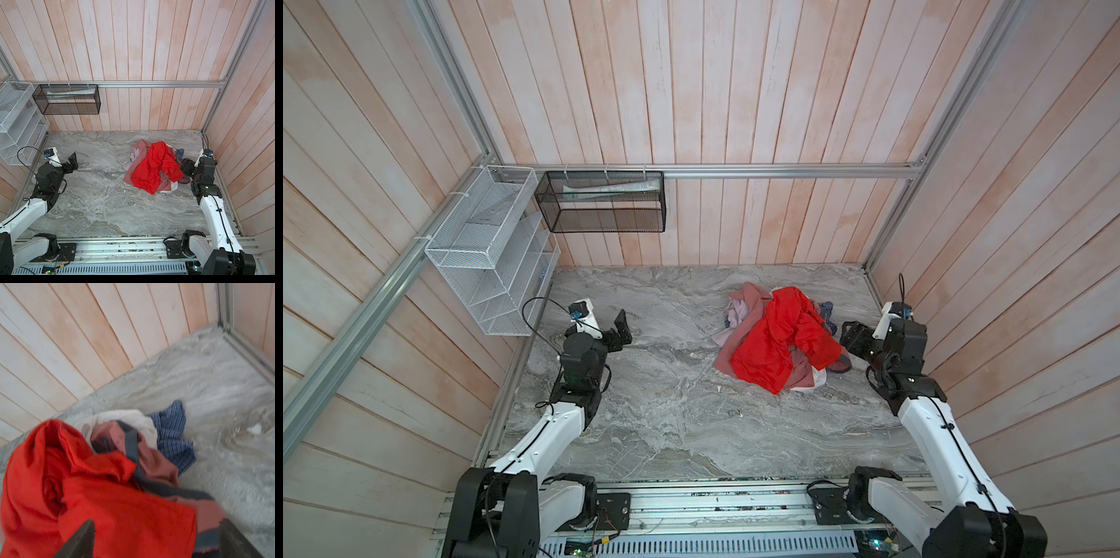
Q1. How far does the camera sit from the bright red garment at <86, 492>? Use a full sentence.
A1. Relative to the camera, the bright red garment at <86, 492> sits at a depth of 17 centimeters.

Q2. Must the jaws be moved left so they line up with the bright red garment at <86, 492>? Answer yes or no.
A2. yes

